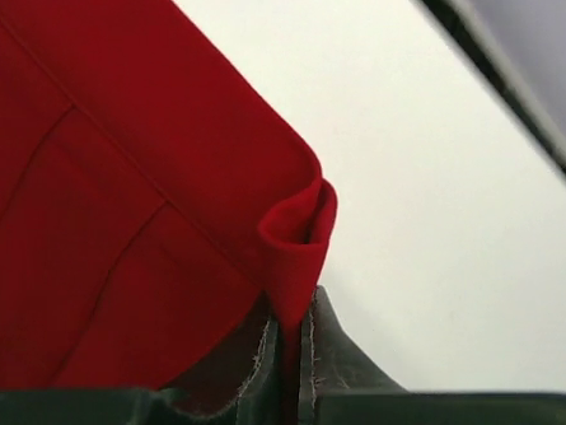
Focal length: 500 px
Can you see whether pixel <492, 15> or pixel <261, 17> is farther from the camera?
pixel <492, 15>
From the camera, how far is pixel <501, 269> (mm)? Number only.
610
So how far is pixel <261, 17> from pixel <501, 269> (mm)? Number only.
425
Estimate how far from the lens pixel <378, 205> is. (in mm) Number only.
581
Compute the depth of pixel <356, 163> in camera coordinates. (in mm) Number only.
588
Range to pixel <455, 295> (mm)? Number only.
577
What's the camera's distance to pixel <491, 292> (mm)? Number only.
594
